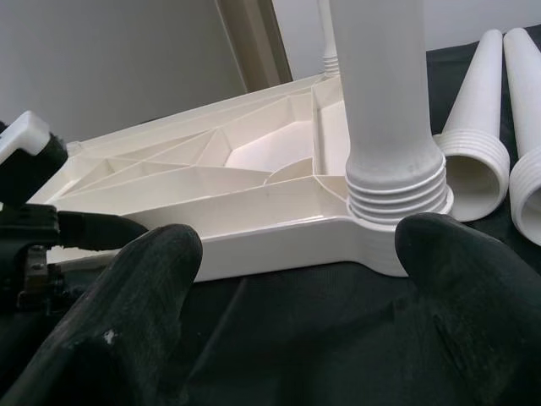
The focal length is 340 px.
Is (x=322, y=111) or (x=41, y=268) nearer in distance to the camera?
(x=41, y=268)

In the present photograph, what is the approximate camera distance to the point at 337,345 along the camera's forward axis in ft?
0.497

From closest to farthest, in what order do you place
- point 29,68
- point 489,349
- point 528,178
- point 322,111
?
1. point 489,349
2. point 528,178
3. point 322,111
4. point 29,68

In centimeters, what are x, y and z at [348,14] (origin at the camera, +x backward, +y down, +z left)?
(-11.7, -6.3, -2.7)

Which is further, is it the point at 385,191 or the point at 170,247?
the point at 385,191

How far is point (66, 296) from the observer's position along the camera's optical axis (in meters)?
0.193

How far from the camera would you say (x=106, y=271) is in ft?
0.252

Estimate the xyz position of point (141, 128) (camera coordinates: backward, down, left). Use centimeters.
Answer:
(-41.6, -8.5, 15.7)

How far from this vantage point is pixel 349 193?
17.3cm

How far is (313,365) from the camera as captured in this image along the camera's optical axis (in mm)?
147

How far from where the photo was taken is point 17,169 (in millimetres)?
163

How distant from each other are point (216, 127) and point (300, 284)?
0.839 feet

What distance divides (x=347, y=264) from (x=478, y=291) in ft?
0.388

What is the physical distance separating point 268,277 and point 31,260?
127 mm

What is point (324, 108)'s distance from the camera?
1.223 feet

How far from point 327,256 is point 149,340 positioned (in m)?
0.134

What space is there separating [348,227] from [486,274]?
0.106m

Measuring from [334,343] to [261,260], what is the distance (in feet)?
0.203

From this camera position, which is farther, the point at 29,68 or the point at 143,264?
the point at 29,68

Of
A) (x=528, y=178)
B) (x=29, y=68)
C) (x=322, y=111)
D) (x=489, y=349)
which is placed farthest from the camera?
(x=29, y=68)

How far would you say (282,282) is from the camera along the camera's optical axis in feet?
0.625

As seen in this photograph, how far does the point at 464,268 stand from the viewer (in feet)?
0.237

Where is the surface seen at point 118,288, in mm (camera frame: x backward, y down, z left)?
(-65, 17, 29)
